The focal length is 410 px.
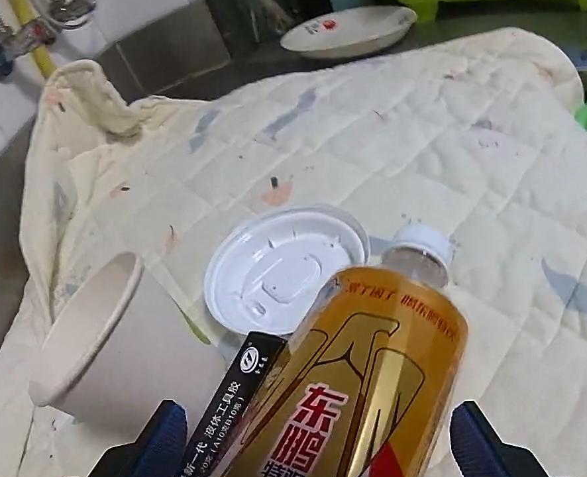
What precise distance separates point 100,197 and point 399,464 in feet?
1.330

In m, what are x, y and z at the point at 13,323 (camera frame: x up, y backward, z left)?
(-0.063, -0.287, 0.244)

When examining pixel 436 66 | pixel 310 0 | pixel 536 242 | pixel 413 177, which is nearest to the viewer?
pixel 536 242

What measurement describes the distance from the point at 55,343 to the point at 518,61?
0.436 meters

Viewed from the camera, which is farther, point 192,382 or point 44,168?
point 44,168

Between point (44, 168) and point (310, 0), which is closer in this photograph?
point (44, 168)

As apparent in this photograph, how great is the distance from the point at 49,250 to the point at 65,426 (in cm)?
16.9

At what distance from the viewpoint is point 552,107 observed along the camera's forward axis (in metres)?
0.278

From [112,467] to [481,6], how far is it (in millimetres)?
708

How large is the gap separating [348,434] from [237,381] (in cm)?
5.7

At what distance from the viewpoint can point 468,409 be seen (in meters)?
0.096

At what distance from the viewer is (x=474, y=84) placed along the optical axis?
0.328m

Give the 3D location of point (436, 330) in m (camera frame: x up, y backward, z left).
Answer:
(-0.030, -0.128, -0.048)

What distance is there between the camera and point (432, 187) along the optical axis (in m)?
0.252

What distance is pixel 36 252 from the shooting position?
0.993 ft

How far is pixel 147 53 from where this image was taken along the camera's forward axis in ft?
1.978

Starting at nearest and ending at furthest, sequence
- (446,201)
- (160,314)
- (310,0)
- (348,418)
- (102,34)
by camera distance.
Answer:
(348,418) < (160,314) < (446,201) < (102,34) < (310,0)

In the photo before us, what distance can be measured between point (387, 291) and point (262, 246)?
13.5cm

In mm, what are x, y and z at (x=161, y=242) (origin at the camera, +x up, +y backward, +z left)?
(-1, -307, 102)

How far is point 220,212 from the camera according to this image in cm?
30.6

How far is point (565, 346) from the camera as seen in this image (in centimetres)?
15.3

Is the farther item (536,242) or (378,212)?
(378,212)

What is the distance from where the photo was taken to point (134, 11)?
56.8 cm
